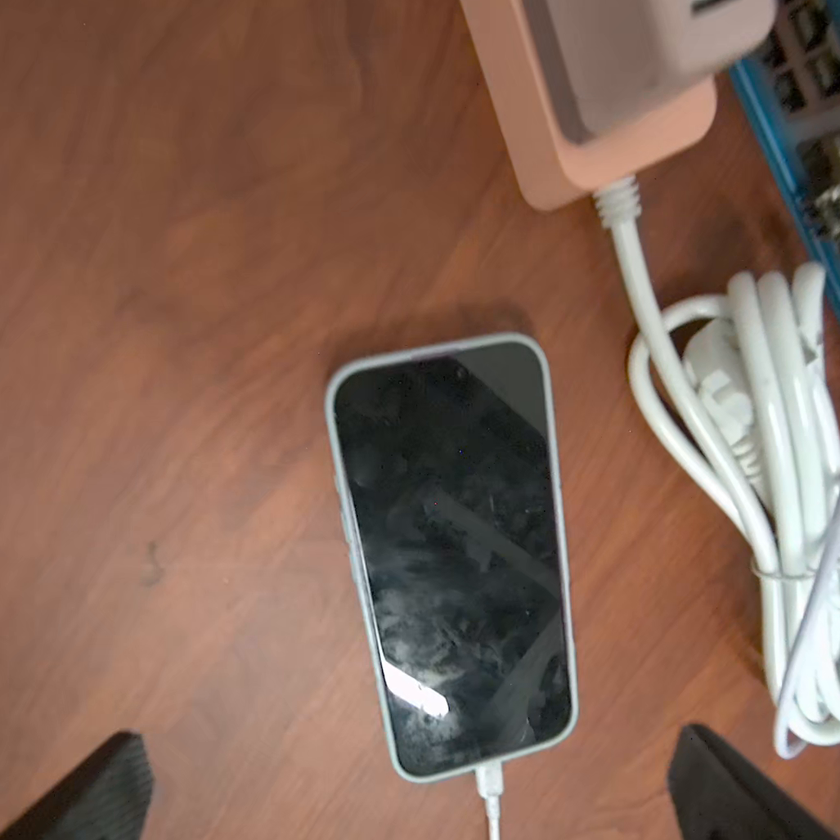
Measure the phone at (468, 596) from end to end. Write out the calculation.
True span: about 15.0 cm
Opposite edges: (430, 347), (494, 759)
Apparent span = sqrt((494 - 430)^2 + (759 - 347)^2) = 417 px
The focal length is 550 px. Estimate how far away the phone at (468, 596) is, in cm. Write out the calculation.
Distance = focal length * true span / apparent span = 550 * 15.0 / 417 = 19.8 cm
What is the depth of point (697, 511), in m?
0.217
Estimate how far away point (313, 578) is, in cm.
19.5
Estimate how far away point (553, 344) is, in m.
0.194
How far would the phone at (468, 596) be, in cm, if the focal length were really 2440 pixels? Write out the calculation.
Distance = focal length * true span / apparent span = 2440 * 15.0 / 417 = 87.8 cm
